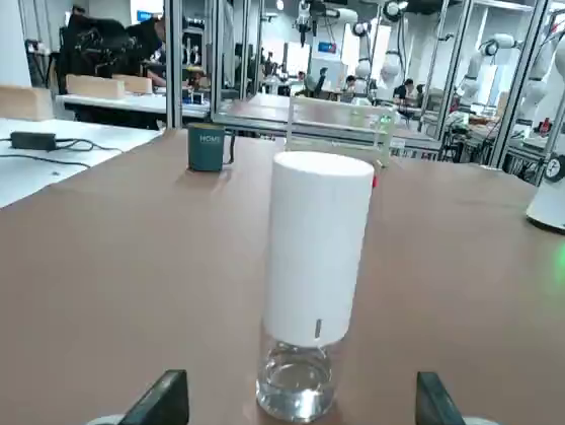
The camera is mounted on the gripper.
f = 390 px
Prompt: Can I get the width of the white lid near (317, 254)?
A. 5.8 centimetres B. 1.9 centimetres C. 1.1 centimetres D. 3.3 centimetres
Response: A

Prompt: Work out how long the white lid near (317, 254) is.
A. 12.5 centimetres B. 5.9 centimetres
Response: A

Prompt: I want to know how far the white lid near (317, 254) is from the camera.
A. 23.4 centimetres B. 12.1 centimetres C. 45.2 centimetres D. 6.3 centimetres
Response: A

